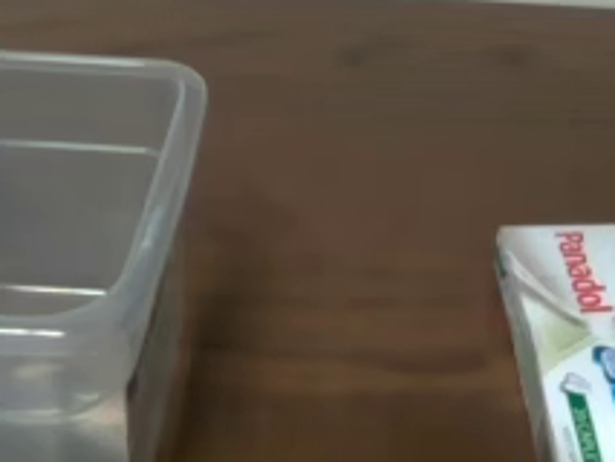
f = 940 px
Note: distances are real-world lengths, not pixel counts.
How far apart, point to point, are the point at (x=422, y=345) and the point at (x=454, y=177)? 112 millimeters
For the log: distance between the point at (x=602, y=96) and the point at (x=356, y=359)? 245 millimeters
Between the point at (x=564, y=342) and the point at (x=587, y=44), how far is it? 295 millimeters
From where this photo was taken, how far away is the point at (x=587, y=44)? 551 millimeters
